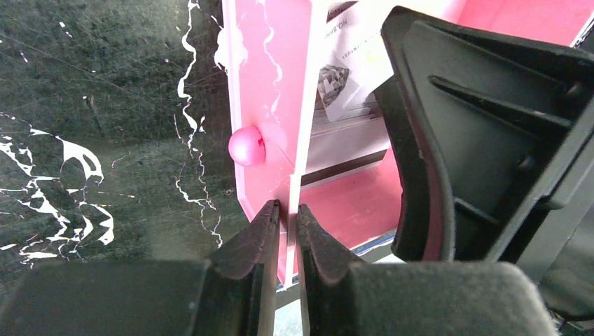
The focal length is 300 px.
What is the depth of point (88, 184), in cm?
15.6
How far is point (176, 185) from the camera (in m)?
0.185
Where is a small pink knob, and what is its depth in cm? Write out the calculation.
Location: (246, 145)
Edge pixels: (242, 128), (250, 166)
Span in pixels = √((250 − 242)² + (166 − 128)²) = 39 px
True span ≈ 1.7 cm
Distance from the camera = focal length × true span ÷ span in pixels = 300 × 1.7 ÷ 39 = 13.1 cm
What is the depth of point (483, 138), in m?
0.114
